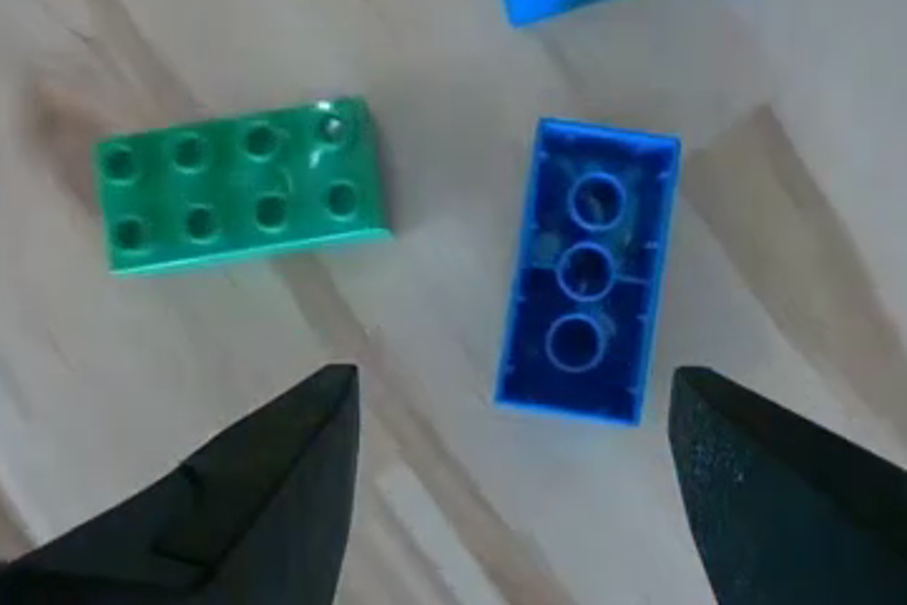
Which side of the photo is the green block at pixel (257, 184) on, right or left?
left

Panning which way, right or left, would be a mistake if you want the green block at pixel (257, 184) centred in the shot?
right

